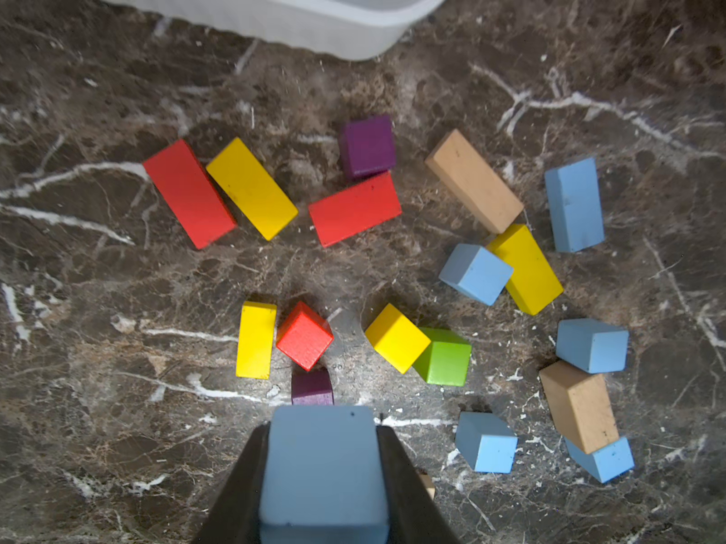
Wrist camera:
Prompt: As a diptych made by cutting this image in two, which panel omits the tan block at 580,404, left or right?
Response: left

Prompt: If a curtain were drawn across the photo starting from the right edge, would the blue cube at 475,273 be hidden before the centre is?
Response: yes

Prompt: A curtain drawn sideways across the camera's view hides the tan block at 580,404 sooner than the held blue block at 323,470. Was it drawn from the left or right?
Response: right

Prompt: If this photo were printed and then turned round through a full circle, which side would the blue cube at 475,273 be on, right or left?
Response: right

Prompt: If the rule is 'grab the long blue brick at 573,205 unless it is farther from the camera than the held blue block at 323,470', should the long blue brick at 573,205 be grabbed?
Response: no

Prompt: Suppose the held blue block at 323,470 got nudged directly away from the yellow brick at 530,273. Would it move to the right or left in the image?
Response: left

